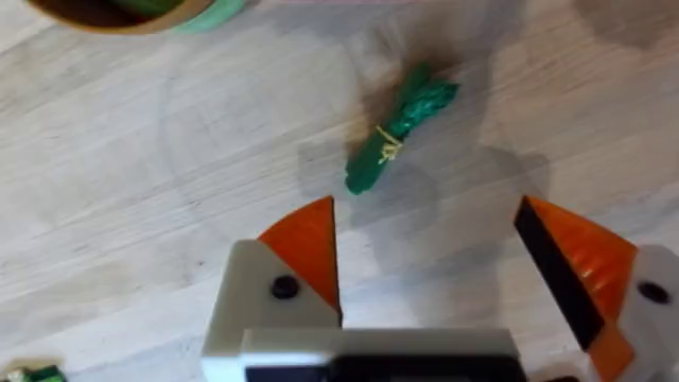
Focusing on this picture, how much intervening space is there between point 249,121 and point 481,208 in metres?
0.189

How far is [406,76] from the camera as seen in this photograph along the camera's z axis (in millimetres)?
273

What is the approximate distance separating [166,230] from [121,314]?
0.104 m

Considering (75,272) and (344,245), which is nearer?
(344,245)

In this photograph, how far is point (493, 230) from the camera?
30.2 cm

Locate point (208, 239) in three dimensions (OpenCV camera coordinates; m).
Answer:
(-0.109, 0.038, 0.328)

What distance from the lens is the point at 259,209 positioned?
12.42 inches

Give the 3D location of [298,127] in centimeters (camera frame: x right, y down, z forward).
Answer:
(-2.9, -5.1, 29.3)

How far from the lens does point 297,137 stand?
29.4 centimetres

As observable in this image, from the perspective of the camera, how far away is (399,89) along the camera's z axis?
275mm

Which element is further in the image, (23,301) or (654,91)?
(23,301)

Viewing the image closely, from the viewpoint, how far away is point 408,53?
270 mm

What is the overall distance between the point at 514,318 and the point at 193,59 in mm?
329

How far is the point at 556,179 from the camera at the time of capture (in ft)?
0.935

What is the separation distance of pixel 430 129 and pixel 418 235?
0.084 metres

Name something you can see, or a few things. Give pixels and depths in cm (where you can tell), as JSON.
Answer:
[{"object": "green side band", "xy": [215, 14]}, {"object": "small green leafy toy vegetable", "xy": [400, 132], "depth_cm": 26.5}]

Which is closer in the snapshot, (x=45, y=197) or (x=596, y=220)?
(x=596, y=220)

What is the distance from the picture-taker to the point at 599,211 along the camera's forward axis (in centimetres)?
28.9
